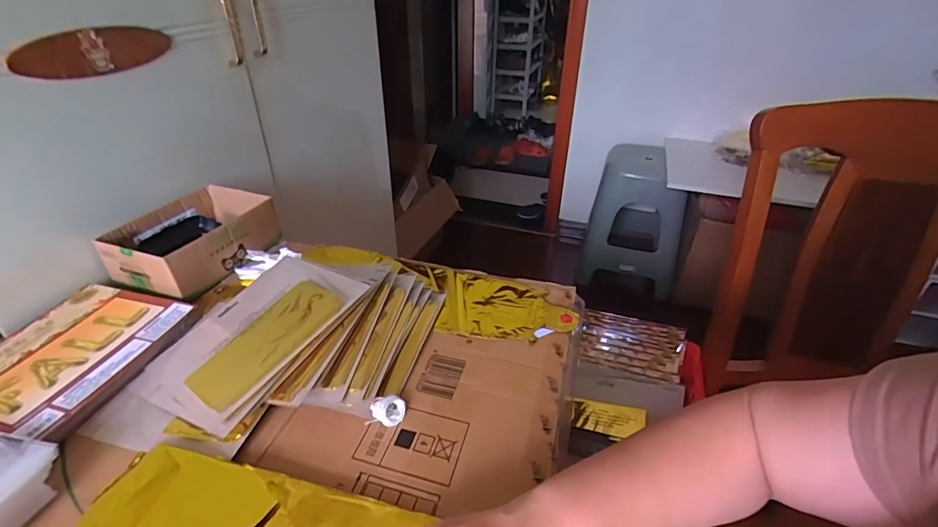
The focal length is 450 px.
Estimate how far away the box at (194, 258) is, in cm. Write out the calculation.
Endpoints: (112, 280), (274, 205)
Physical size ≈ 24.7 cm
Size in the image = √((274 - 112)² + (280 - 205)²) = 179 px
Depth = focal length · physical size / size in the image = 450 · 24.7 / 179 = 62.1 cm
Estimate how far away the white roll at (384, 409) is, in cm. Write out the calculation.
Endpoints: (369, 408), (406, 408)
Physical size ≈ 3.5 cm
Size in the image = 406 - 369 = 37 px
Depth = focal length · physical size / size in the image = 450 · 3.5 / 37 = 42.6 cm
